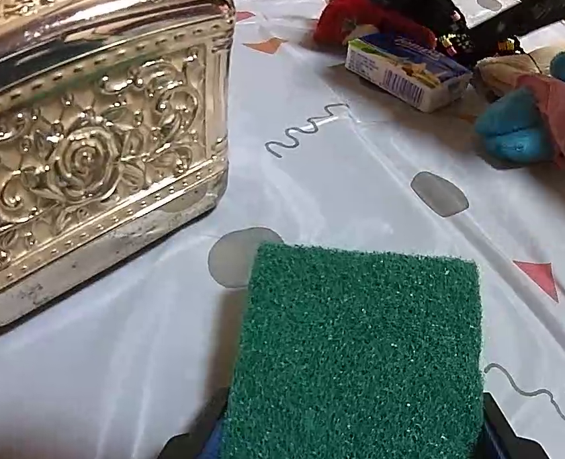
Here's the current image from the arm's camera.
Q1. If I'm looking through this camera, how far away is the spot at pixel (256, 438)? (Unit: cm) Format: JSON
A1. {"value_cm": 8.9}

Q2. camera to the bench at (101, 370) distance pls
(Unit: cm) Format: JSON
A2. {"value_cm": 12.7}

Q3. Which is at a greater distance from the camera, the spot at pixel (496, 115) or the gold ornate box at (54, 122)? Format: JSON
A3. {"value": "spot at pixel (496, 115)"}

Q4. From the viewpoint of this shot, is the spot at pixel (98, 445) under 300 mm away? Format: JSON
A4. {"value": true}

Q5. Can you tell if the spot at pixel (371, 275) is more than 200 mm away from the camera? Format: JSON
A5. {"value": false}

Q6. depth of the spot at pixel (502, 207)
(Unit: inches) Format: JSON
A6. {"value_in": 7.6}

